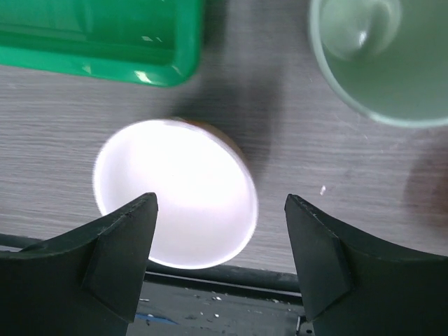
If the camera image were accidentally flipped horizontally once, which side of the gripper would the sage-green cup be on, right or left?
Left.

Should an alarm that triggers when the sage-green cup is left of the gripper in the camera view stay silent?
Yes.

